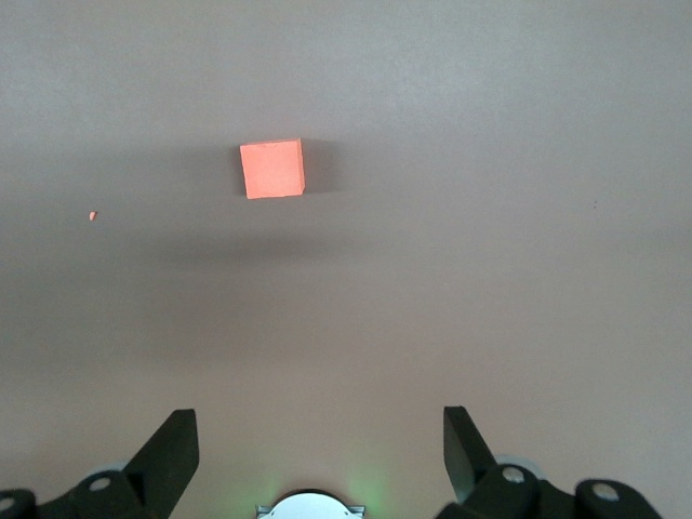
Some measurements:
Input: How far from the camera would you say the point at (674, 96) is?
Output: approximately 49.4 cm
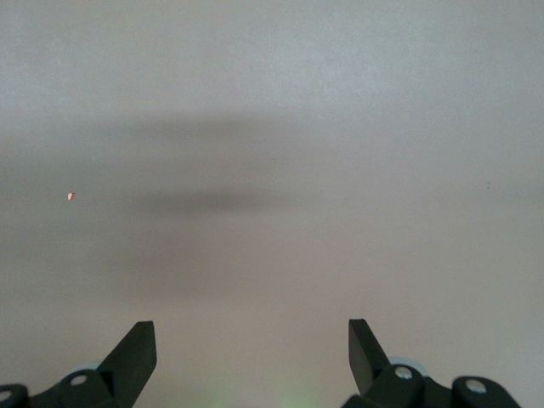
Input: How far from the camera would you say the point at (157, 86) is?
Output: approximately 46.2 cm
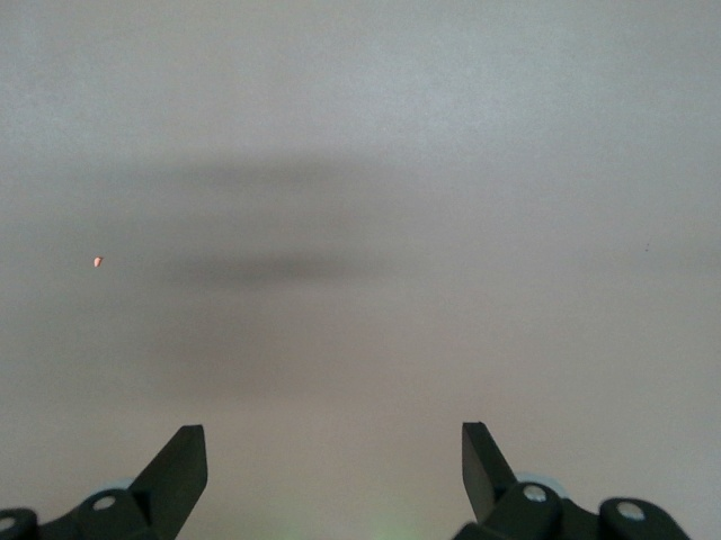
Input: How far from the camera would you say the point at (254, 431) is?
Output: approximately 59.9 cm
